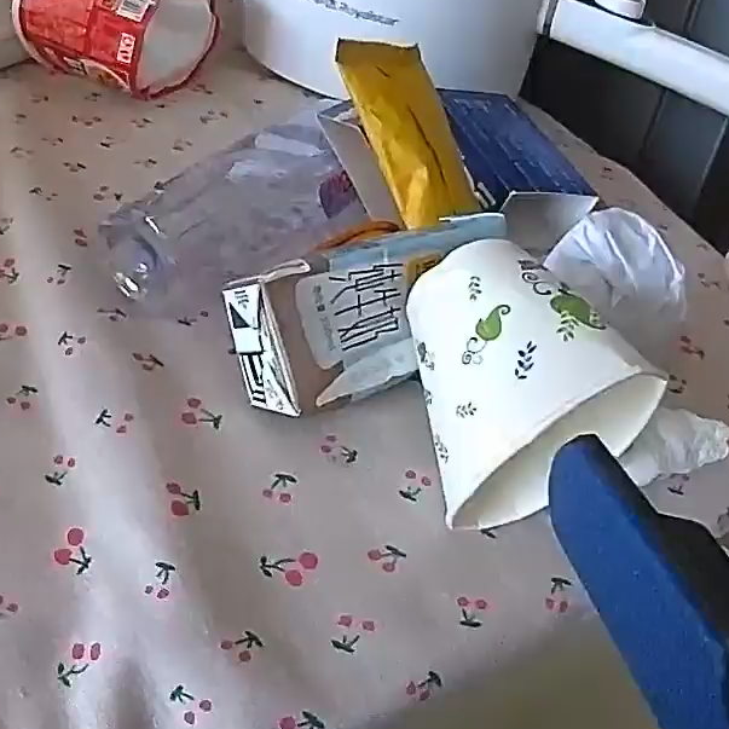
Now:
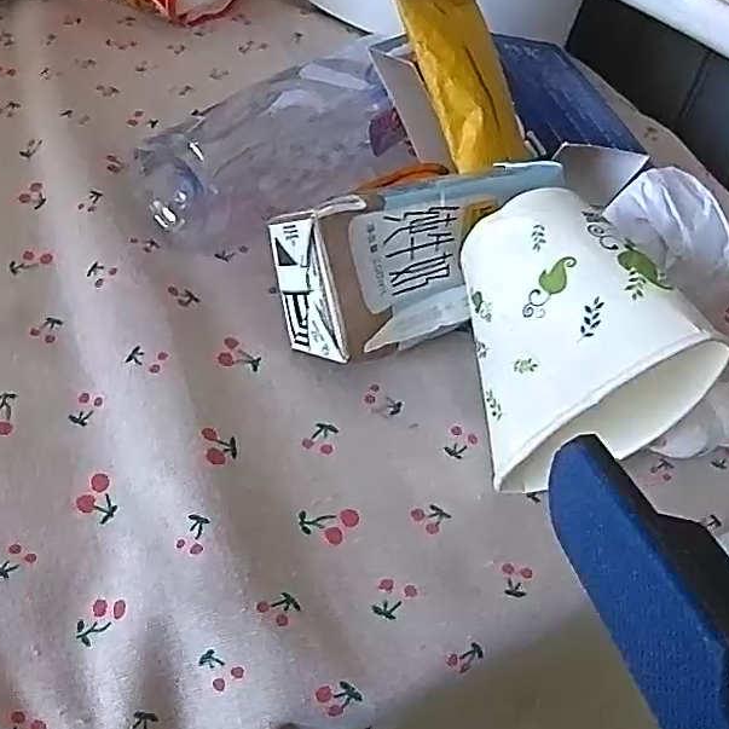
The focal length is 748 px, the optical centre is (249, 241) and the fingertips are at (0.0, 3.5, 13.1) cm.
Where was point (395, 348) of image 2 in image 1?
[349, 400]
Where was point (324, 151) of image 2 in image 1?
[282, 215]
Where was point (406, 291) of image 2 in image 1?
[356, 345]
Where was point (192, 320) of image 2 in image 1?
[157, 383]
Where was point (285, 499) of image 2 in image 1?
[247, 546]
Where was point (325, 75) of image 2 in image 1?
[278, 143]
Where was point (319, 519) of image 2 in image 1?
[280, 562]
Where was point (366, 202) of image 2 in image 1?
[312, 265]
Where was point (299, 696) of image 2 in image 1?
[264, 727]
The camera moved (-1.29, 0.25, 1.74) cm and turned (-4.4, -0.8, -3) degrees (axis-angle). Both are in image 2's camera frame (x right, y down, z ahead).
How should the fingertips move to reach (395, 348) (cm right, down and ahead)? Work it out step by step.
Same point in image 1: (349, 400)
Lens distortion: small
With the camera's turn undone = (349, 400) rotated by (4.4, 0.8, 3) degrees = (351, 346)
Parallax in x = 351 - 395 = -44 px
Pixels from centre = 351 - 249 = 102 px
Depth = (focal length * move right - pixels from centre * move ahead) / parallax = (748 * (-1.29) - 102 * 1.74) / (-44) = (-964.92 - 177.48) / (-44) = -1142.4 / (-44) = 26.0 cm
Right of the camera ≈ 5.2 cm
Down from the camera ≈ 3.8 cm
From the fingertips = (right, down, depth) - fingertips = (5.2, 3.8, 26.0) - (0.0, 3.5, 13.1) = (5.2, 0.3, 12.9) cm
Would the fingertips close on that exact spot? no
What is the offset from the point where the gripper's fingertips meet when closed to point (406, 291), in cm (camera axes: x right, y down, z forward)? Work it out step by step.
Same point in image 1: (356, 345)
Lens distortion: small
With the camera's turn undone = (356, 345) rotated by (4.4, 0.8, 3) degrees = (362, 293)
Parallax in x = 362 - 406 = -44 px
Pixels from centre = 362 - 249 = 113 px
Depth = (focal length * move right - pixels from centre * move ahead) / parallax = (748 * (-1.29) - 113 * 1.74) / (-44) = (-964.92 - 196.62) / (-44) = -1161.54 / (-44) = 26.4 cm
Right of the camera = (x - centre x) * depth / focal length = (406 - 249) * 26.4 / 748 = 5.5 cm
Down from the camera = (y - centre y) * depth / focal length = (291 - 241) * 26.4 / 748 = 1.8 cm
From the fingertips = (right, down, depth) - fingertips = (5.5, 1.8, 26.4) - (0.0, 3.5, 13.1) = (5.5, -1.7, 13.3) cm
Would the fingertips close on that exact spot? no
